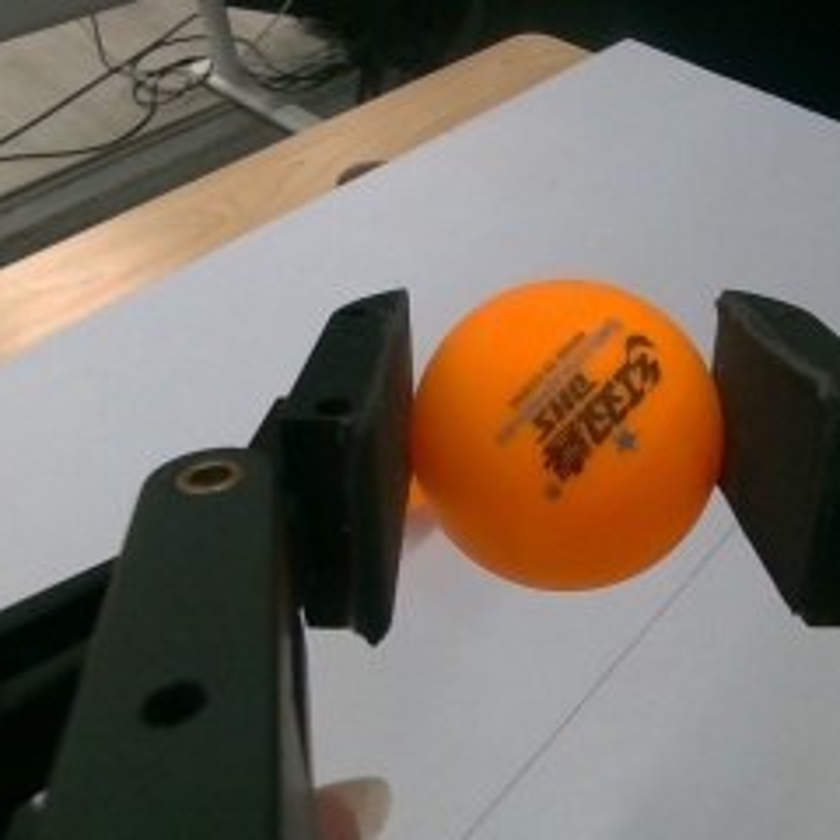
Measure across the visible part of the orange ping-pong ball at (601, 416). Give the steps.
Actual size ~ 4.4 cm
Edges: (429, 503), (704, 365)
Size in the image = sqrt((704 - 429)**2 + (503 - 365)**2) = 308 px
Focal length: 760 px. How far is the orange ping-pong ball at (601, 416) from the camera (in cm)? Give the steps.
Depth = focal length * actual size / size in the image = 760 * 4.4 / 308 = 10.9 cm
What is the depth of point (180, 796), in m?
0.046
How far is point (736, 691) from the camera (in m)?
0.257
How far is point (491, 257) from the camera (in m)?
0.414
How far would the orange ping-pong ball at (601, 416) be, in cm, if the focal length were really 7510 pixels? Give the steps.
Depth = focal length * actual size / size in the image = 7510 * 4.4 / 308 = 107.3 cm
